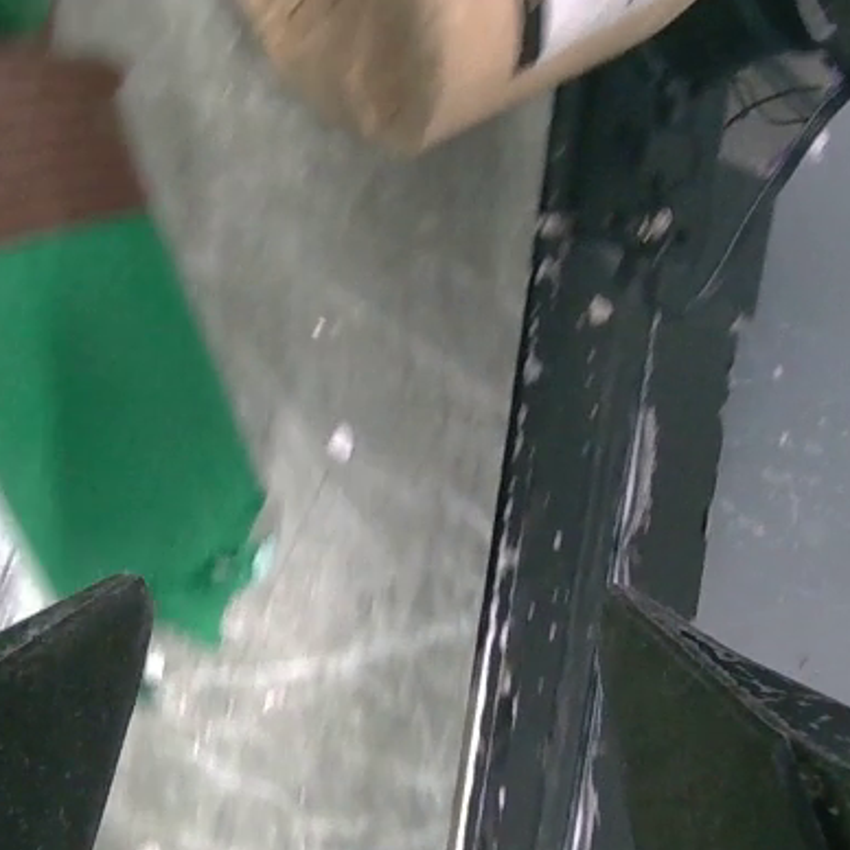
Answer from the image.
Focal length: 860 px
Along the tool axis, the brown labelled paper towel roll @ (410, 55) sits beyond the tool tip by 17 centimetres.
